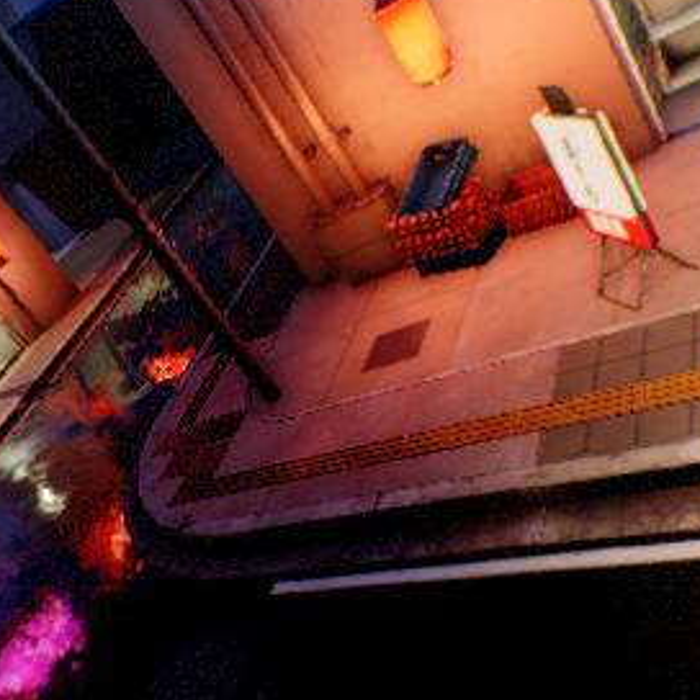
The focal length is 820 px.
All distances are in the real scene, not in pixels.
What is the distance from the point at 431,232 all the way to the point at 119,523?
16.4 feet

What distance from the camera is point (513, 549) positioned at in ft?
20.4

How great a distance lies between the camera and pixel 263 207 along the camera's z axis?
11.0 metres

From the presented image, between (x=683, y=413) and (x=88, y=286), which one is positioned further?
(x=88, y=286)

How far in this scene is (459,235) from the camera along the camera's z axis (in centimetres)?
932

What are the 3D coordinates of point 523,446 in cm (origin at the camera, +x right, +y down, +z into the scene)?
(129, 78, 675)

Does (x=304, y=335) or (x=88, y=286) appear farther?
(x=88, y=286)

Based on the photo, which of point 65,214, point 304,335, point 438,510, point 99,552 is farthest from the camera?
point 65,214

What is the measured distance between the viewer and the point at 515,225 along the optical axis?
31.1 feet

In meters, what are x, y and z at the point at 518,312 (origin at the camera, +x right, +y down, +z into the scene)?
(1.52, -0.32, 8.35)

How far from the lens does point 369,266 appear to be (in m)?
10.6

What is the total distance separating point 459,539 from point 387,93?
17.4 ft

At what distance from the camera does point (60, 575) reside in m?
9.51

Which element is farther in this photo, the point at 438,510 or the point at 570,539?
the point at 438,510

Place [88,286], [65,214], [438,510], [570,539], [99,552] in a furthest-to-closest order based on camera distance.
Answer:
[65,214]
[88,286]
[99,552]
[438,510]
[570,539]

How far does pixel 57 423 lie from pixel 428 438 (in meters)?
8.74

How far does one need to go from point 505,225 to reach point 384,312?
62.5 inches

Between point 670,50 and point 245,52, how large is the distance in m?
4.85

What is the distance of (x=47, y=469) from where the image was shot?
12.5 metres

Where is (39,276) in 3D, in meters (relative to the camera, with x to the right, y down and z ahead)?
(-7.48, -1.75, 18.99)

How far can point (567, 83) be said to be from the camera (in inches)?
360

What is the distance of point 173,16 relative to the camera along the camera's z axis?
965 centimetres

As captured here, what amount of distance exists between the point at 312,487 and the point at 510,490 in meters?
2.06
